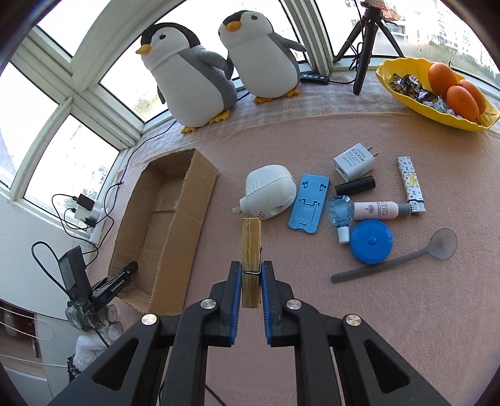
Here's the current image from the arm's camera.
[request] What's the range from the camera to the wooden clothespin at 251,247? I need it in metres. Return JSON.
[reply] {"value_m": 0.12}
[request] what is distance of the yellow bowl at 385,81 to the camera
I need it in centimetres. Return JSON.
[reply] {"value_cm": 20}
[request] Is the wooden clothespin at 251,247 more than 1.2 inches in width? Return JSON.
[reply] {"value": false}
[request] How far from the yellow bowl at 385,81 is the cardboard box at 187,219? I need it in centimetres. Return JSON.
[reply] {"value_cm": 39}
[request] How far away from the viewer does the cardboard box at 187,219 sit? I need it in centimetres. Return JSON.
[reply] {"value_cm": 26}
